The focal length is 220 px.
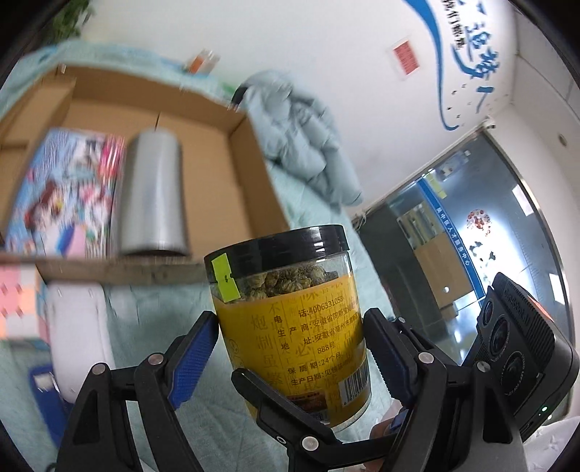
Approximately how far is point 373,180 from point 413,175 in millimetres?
696

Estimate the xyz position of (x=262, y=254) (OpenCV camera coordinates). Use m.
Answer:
(-0.011, 0.001, 0.088)

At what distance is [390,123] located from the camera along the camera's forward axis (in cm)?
141.7

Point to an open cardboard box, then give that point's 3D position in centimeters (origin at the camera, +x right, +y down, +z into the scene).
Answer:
[254, 171], at (-7.0, -15.4, 40.9)

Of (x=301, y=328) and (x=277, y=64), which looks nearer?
(x=301, y=328)

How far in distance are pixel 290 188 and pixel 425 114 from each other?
172.0cm

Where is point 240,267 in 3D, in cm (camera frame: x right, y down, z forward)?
(-2.1, 0.7, 9.0)

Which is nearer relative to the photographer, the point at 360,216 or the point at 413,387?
the point at 413,387

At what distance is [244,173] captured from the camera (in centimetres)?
42.8

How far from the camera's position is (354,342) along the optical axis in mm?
98

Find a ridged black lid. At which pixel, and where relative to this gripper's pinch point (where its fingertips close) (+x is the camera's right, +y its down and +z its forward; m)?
(279, 243), offset (-0.004, -0.038, -0.042)

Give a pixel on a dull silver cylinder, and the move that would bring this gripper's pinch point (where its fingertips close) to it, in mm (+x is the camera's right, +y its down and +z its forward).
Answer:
(154, 196), offset (-130, -87, 51)

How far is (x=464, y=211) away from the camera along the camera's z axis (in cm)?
203.0

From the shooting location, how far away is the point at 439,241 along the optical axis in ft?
7.427

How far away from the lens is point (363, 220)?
2.874 metres

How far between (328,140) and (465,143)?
266.1cm

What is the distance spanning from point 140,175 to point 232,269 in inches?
7.01

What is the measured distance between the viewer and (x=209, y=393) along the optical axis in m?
0.206

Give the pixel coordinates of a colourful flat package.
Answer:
(69, 196)

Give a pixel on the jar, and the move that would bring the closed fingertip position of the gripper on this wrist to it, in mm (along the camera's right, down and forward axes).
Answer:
(290, 323), offset (0, -6, -44)

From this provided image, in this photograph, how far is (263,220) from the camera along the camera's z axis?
1.264ft

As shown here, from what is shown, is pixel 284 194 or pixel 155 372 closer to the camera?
pixel 155 372
